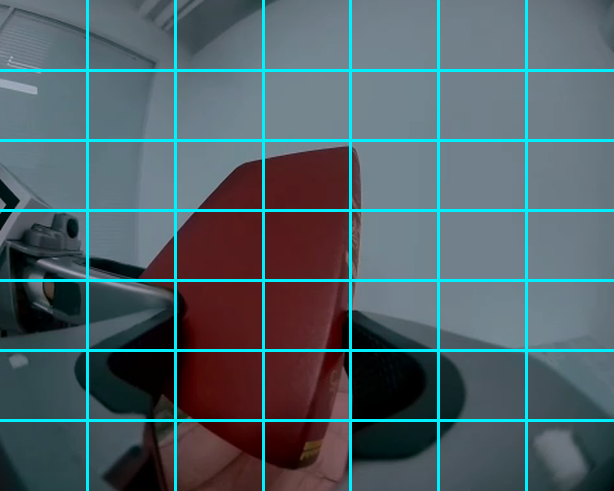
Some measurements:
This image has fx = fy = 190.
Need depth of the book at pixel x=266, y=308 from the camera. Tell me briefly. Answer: Approximately 3.7 inches.
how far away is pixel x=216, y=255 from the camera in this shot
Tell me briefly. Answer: About 4.5 inches.
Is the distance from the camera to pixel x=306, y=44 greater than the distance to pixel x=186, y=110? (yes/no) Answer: No
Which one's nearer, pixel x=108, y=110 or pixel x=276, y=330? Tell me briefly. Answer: Pixel x=276, y=330 is in front.
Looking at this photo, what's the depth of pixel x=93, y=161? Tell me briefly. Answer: About 21.8 inches.
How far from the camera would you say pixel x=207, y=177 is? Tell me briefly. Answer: I'd say 37.4 inches.
